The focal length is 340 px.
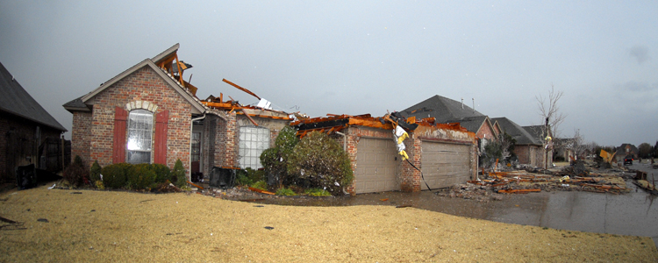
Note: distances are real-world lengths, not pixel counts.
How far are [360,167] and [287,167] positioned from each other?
253 cm

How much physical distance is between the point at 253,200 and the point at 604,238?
7.91 m

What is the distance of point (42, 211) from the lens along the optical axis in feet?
21.1

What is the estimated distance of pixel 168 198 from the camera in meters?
8.79

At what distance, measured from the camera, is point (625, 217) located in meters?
8.43

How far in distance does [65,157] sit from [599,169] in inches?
1638

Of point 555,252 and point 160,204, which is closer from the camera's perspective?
point 555,252

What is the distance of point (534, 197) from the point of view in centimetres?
1194

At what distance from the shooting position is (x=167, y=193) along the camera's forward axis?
9766mm

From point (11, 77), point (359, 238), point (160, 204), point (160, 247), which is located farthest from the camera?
point (11, 77)

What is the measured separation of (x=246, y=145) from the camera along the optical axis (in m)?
14.3

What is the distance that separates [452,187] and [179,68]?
1240cm

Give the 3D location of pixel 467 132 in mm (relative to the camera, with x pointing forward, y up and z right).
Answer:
(16219, -63, 6590)

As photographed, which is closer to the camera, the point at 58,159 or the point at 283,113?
the point at 283,113

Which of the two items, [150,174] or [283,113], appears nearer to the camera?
[150,174]

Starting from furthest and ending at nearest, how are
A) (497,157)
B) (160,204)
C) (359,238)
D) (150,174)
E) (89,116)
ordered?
(497,157) → (89,116) → (150,174) → (160,204) → (359,238)

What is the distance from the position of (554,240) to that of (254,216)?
5.53 metres

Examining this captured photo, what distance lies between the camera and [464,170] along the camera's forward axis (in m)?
16.3

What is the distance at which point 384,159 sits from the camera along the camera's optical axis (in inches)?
500

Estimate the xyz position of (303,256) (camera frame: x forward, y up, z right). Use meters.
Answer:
(4.69, -1.72, -0.34)

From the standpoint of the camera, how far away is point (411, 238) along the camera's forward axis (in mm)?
5820

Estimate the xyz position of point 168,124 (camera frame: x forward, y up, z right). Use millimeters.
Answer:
(11445, 221, -5389)

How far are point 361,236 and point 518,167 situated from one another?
2990 cm
